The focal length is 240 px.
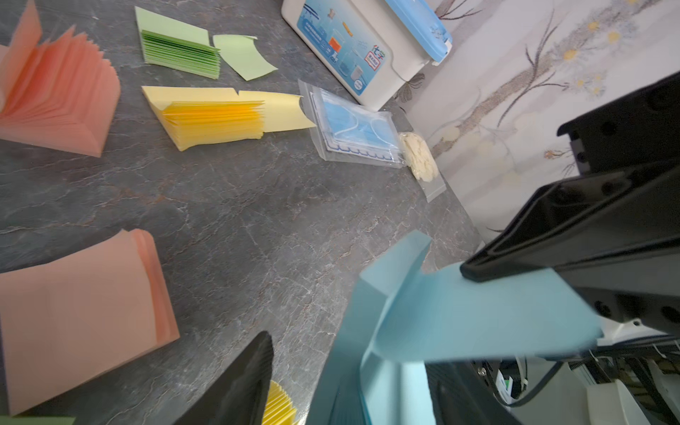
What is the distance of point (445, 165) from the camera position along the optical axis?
0.70m

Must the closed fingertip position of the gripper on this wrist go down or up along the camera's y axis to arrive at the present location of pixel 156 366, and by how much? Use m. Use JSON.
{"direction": "down", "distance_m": 0.055}

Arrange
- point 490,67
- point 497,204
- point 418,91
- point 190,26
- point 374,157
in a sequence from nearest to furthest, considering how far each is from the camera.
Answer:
point 190,26 < point 374,157 < point 490,67 < point 497,204 < point 418,91

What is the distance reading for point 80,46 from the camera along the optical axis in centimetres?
18.6

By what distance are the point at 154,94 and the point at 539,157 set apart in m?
0.75

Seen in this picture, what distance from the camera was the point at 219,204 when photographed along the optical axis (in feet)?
0.81

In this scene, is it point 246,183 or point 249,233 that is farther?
point 246,183

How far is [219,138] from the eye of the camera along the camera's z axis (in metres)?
0.27

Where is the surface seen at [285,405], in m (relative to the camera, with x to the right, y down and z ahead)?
(-0.043, 0.132, 0.172)

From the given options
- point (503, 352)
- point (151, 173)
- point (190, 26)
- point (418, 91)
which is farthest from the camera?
point (418, 91)

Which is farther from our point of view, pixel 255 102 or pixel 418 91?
pixel 418 91

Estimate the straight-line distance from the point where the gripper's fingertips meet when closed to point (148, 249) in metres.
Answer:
0.16

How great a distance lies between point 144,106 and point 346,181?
26.1cm

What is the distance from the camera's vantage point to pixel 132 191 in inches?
8.19

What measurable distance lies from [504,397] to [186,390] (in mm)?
442

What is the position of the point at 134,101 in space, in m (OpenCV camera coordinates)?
(-0.217, -0.105, 0.243)

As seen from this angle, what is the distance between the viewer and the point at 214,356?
0.631ft

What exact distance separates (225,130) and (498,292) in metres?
0.29

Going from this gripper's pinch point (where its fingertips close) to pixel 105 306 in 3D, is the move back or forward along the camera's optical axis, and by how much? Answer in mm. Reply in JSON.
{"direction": "forward", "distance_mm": 55}

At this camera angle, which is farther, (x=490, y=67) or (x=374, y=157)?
(x=490, y=67)

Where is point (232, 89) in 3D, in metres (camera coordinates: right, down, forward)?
(-0.154, -0.155, 0.323)

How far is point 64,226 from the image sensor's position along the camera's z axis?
6.85 inches

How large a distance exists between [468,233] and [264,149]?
50.3cm

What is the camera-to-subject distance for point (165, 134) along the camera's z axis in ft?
0.81

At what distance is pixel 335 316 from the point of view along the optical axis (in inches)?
10.71

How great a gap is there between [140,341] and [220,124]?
207mm

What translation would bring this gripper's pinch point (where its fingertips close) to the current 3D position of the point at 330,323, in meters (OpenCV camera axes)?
(-0.016, 0.067, 0.169)
